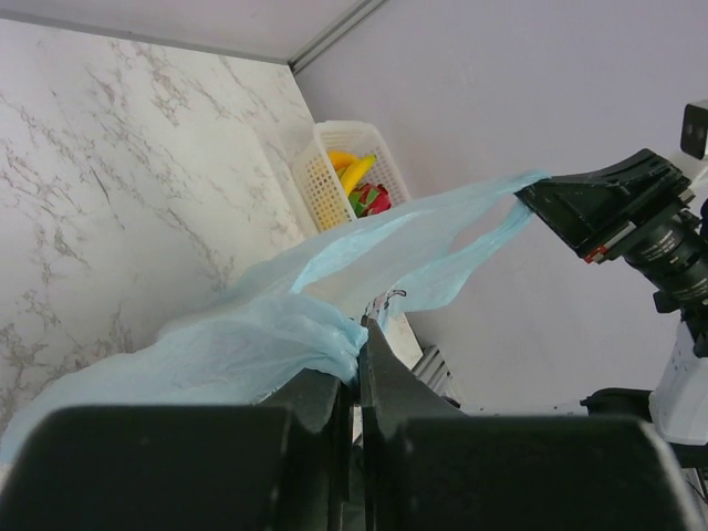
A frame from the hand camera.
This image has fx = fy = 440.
camera distance: the point at x=521, y=118 less than the point at x=589, y=217? Yes or no?
=> No.
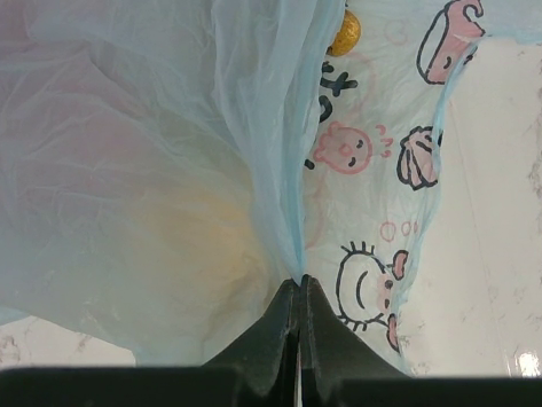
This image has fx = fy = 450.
camera distance: the point at x=532, y=323 less than the point at x=144, y=34? Yes or no?
=> No.
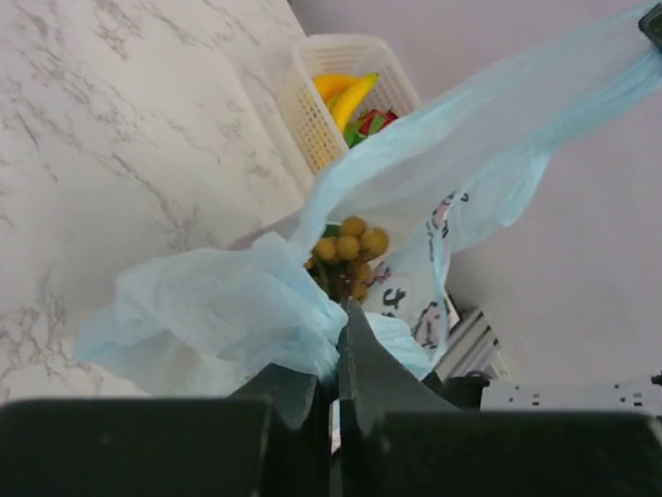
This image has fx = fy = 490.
camera distance: the point at x=162, y=219 less than the point at x=253, y=20? Yes or no?
=> Yes.
